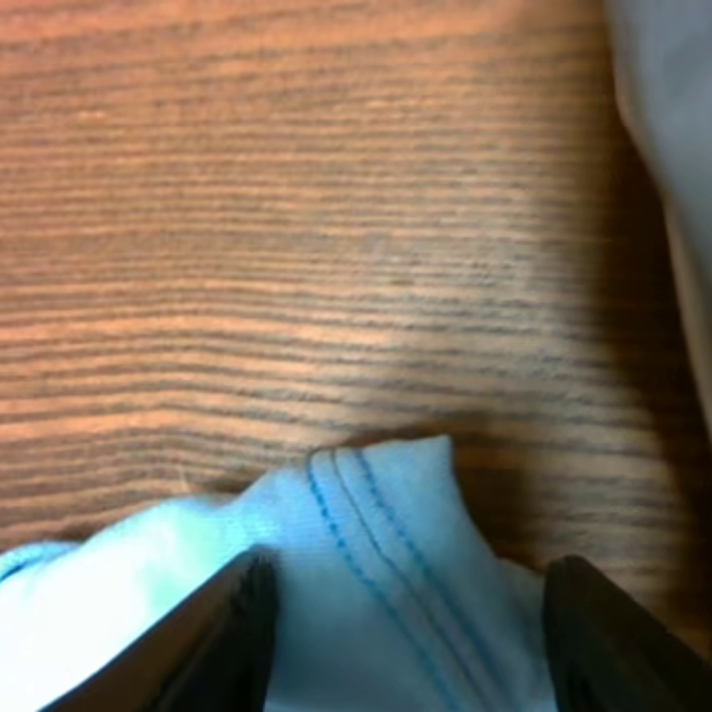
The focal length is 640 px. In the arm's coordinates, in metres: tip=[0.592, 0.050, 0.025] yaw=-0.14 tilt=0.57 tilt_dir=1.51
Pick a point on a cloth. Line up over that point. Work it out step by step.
Cloth: pixel (410, 612)
Going straight down, the gripper lands at: (408, 579)
Error right in the picture ~ 0.001 m
Error up in the picture ~ -0.005 m
Picture right, in the arm's axes = (cos(yaw), sin(yaw)) = (cos(-0.14), sin(-0.14)) = (0.990, -0.140)
Picture up, in the arm's axes = (-sin(yaw), cos(yaw)) = (0.140, 0.990)
Move = error right * picture right + error up * picture up = 0.001 * (0.990, -0.140) + (-0.005) * (0.140, 0.990) = (0.000, -0.005) m
Goal = tip + move = (0.592, 0.050) + (0.000, -0.005) = (0.592, 0.045) m
Length of the move = sqrt(0.000**2 + (-0.005)**2) = 0.005 m
Lined up before the move (within 0.02 m)? 0.005 < 0.02, so yes
